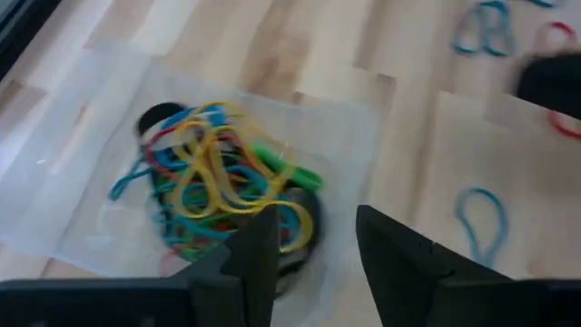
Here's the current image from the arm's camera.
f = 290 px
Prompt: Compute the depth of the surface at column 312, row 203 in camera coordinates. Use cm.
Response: 21.4 centimetres

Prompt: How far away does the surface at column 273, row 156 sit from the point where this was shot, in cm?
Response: 21.2 centimetres

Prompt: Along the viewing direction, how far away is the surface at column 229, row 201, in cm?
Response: 19.2 centimetres

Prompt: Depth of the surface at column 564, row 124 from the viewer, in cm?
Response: 26.7 centimetres

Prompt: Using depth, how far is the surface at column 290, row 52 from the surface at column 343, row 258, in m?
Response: 0.200 metres

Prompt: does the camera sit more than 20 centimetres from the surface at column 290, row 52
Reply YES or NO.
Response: YES

